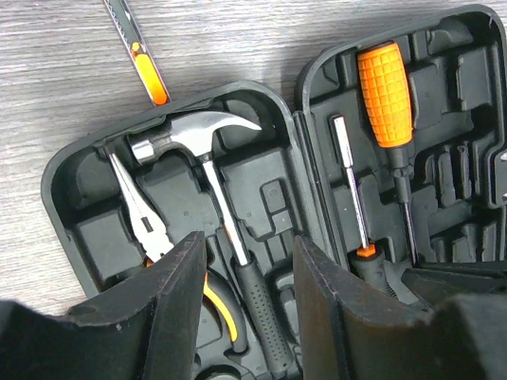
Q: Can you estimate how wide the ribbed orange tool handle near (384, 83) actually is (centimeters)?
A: About 2.7 cm.
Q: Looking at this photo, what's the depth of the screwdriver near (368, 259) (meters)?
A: About 0.269 m.
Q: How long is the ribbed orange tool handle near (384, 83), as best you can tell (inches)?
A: About 2.4 in.
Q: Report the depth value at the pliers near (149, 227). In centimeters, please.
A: About 22.4 cm.
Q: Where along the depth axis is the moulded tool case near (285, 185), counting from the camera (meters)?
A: About 0.235 m.
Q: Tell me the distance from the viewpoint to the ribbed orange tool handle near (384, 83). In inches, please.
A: About 8.9 in.
